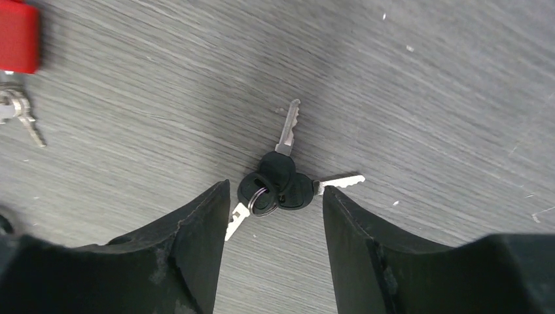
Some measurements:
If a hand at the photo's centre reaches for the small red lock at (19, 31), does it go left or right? Left
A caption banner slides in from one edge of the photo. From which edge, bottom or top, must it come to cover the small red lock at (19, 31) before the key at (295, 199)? Top
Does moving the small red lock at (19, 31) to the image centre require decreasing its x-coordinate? No
